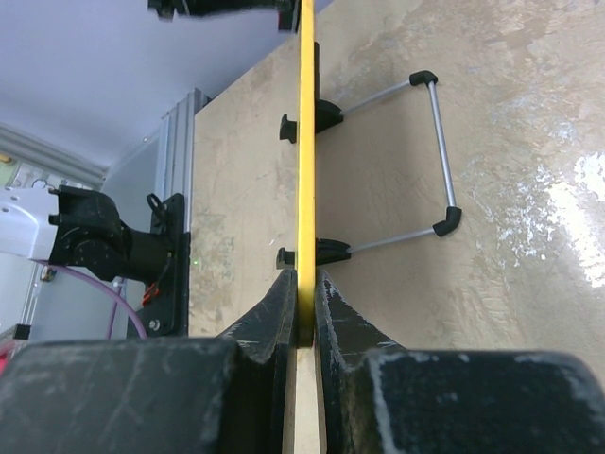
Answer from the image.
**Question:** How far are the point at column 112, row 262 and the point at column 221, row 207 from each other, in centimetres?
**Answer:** 14.1 centimeters.

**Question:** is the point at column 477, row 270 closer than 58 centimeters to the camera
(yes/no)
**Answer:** Yes.

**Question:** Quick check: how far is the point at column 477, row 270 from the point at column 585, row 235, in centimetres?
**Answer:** 6.6 centimeters.

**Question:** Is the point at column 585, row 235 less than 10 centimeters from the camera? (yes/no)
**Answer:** No.

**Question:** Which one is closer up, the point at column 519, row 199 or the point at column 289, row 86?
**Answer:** The point at column 519, row 199.

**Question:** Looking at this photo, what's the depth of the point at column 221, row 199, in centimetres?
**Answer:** 48.0 centimeters.

